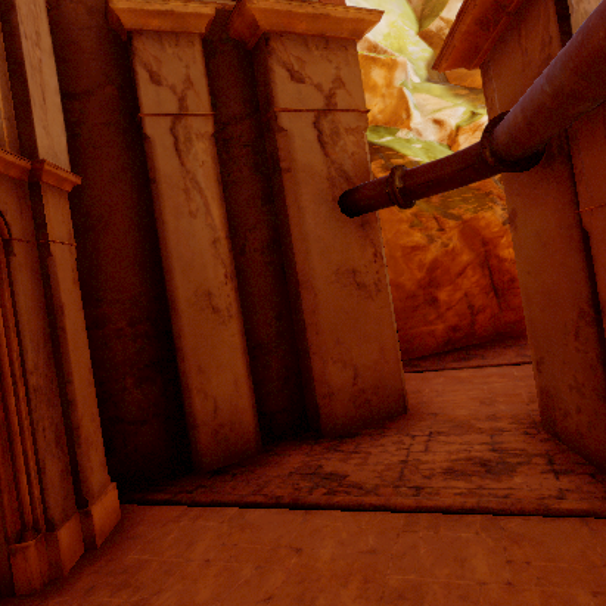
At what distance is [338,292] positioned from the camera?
845 cm

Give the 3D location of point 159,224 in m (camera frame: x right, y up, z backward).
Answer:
(-2.30, 1.27, -7.45)

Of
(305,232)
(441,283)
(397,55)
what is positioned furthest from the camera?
(397,55)

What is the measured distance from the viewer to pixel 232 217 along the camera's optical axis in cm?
826

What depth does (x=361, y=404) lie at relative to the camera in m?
8.61

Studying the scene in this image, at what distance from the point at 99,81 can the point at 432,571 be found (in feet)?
26.3

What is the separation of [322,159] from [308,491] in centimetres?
545

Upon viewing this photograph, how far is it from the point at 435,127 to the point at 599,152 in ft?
46.6

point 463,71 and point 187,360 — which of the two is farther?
point 463,71

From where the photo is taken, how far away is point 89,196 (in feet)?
23.8

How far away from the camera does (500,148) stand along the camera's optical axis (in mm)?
5390

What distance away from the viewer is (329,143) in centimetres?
846

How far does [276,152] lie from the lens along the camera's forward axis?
27.0ft

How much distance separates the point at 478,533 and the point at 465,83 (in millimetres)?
19800

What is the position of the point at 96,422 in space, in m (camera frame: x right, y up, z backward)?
(-2.70, -1.54, -6.17)

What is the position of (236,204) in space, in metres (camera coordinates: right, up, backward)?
(-1.20, 1.79, -8.31)

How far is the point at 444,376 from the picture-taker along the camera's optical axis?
11420 mm

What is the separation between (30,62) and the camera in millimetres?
5491

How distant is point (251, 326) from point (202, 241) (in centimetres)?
176

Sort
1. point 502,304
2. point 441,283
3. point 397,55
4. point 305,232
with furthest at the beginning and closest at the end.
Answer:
point 397,55
point 502,304
point 441,283
point 305,232

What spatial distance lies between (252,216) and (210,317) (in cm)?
205

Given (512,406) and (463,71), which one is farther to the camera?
(463,71)
